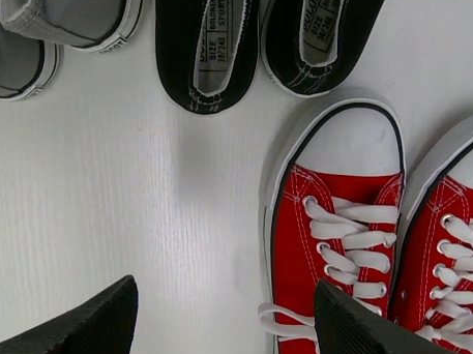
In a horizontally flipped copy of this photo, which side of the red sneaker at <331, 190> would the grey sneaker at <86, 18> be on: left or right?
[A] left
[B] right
B

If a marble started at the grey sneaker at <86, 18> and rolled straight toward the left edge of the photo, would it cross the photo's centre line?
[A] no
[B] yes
A

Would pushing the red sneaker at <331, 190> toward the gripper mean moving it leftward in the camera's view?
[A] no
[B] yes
B

